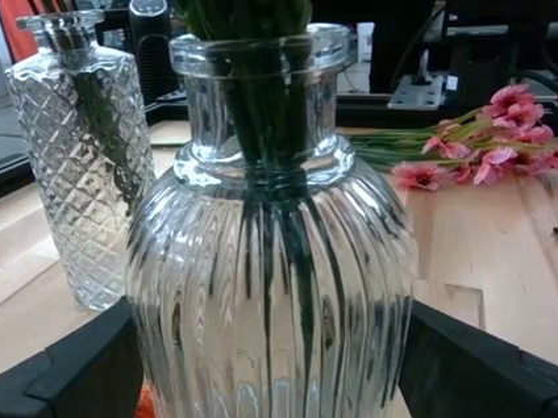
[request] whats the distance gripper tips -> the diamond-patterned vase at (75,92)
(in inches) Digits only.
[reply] 4.8
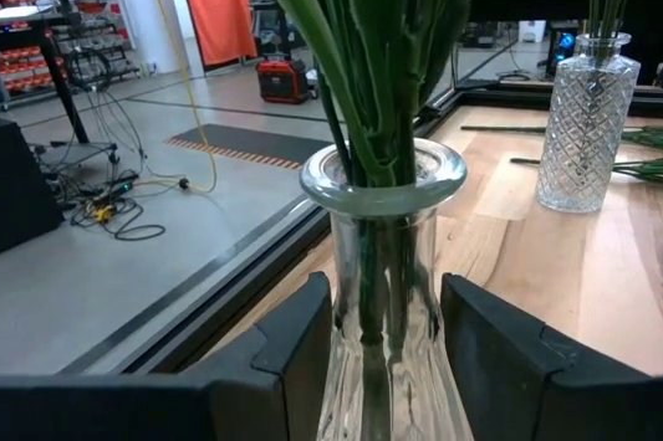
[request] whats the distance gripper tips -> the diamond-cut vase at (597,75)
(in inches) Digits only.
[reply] 10.7
